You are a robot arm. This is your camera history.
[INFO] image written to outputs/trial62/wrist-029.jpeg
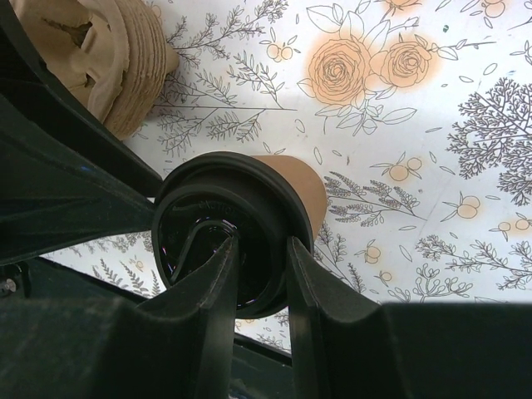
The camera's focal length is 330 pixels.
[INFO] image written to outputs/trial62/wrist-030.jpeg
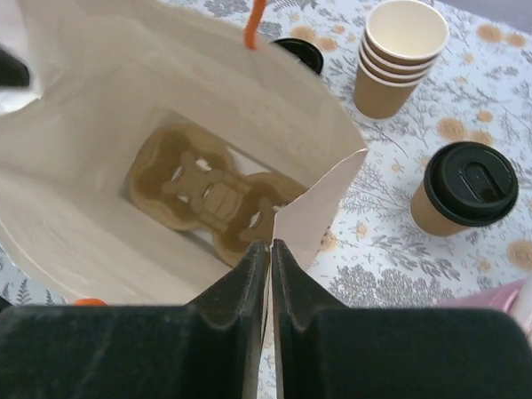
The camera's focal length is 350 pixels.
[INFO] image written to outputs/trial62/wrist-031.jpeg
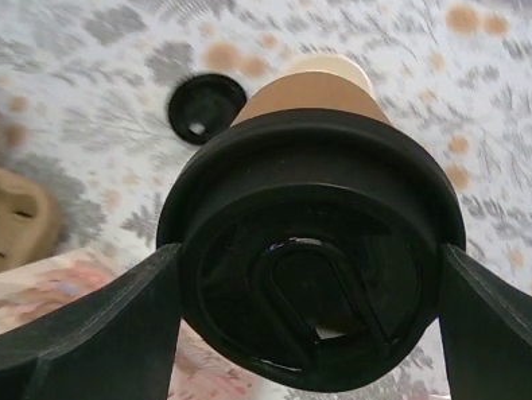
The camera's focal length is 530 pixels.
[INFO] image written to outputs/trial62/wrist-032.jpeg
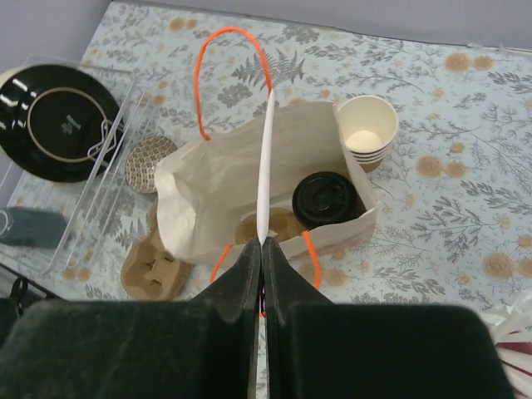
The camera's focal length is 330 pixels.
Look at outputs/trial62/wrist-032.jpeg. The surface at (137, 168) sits 25.3 in from the camera.
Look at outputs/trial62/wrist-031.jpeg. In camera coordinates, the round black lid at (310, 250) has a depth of 5.4 in.
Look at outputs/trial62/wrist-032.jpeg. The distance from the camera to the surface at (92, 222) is 27.2 in.
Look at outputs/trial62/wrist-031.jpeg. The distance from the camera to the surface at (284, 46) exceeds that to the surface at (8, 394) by 21.9 in.
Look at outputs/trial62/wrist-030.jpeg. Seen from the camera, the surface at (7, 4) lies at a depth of 7.2 in.
